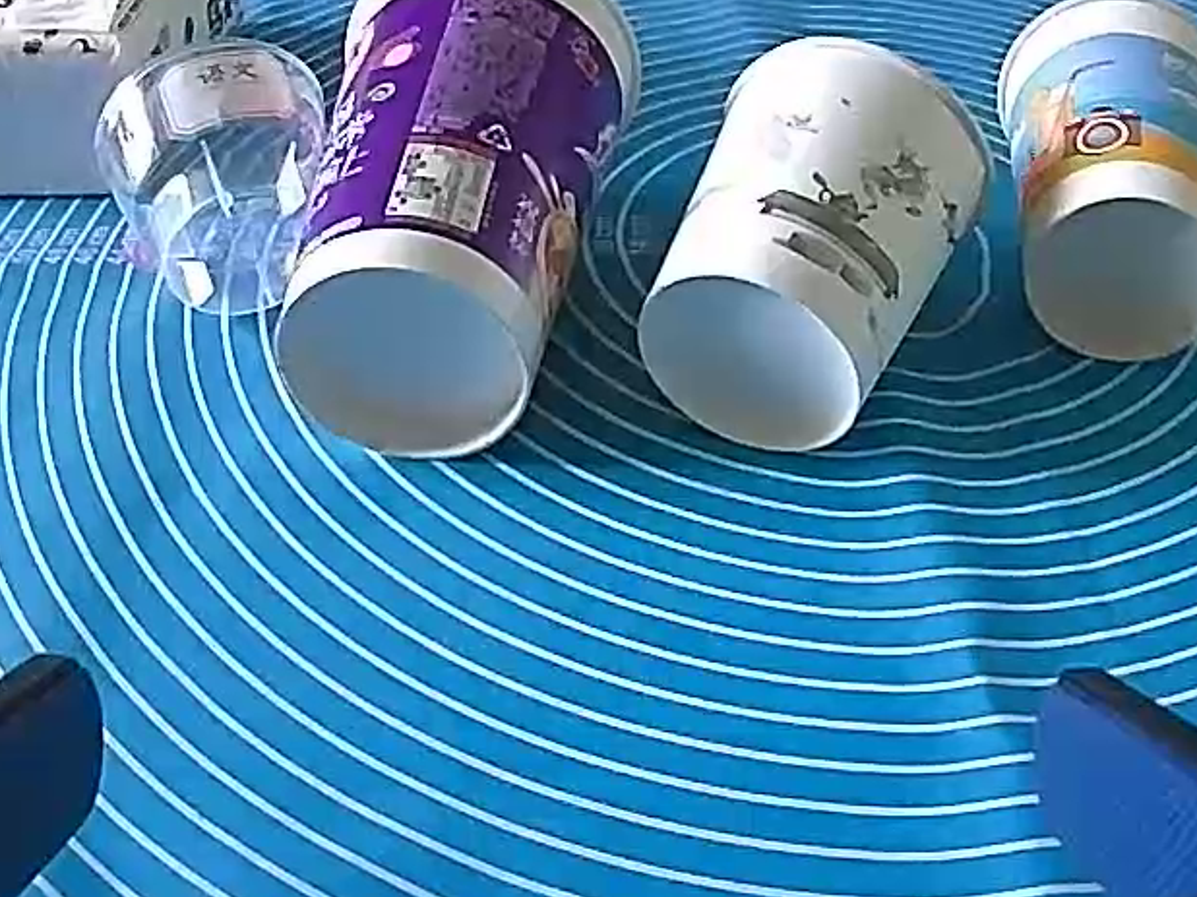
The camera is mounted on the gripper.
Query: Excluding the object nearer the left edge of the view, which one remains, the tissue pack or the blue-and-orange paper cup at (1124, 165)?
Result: the blue-and-orange paper cup
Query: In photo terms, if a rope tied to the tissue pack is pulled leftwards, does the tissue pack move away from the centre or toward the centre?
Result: away from the centre
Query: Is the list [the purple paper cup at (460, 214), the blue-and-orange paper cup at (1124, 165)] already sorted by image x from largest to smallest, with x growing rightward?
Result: no
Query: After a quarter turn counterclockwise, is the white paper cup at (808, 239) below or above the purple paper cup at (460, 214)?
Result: above
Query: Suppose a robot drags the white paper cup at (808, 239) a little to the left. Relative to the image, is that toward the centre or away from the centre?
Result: toward the centre
